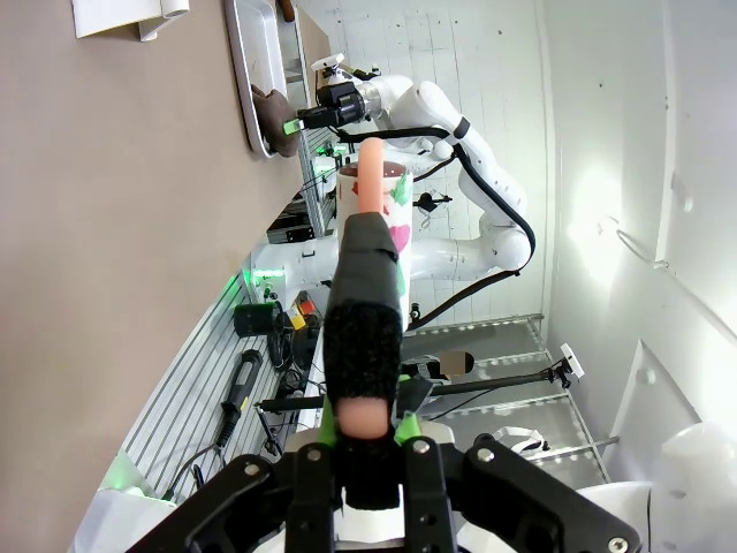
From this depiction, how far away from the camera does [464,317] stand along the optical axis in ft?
15.876

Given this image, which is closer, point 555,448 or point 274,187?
point 274,187

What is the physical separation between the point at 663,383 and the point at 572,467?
3.269ft

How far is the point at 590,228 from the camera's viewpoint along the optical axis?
10.724 ft

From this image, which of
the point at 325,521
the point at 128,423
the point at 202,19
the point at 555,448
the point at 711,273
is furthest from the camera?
the point at 555,448

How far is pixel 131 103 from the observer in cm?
35.3

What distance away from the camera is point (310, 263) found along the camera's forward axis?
3.456 ft

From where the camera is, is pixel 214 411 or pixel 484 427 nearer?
pixel 214 411

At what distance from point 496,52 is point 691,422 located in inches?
144.24

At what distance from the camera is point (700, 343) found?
1.840 meters

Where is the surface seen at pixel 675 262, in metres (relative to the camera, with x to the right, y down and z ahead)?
(1.795, -0.212, 2.046)

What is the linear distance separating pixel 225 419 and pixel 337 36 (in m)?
3.931

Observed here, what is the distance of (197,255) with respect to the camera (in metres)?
0.503

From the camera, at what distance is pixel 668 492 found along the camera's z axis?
299 mm

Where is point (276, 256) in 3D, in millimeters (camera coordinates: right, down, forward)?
(-260, -106, 1053)

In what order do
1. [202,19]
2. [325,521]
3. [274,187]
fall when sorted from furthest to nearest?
1. [274,187]
2. [202,19]
3. [325,521]

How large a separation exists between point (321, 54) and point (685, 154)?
2.354 meters

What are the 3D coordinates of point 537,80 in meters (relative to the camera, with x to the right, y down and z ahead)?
(1.637, -2.218, 3.633)

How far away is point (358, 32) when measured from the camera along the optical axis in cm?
351.8

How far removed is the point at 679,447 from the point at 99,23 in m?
0.680

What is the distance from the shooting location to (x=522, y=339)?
457.9cm

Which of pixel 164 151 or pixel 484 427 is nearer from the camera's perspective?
pixel 164 151

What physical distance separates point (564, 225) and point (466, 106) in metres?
1.546
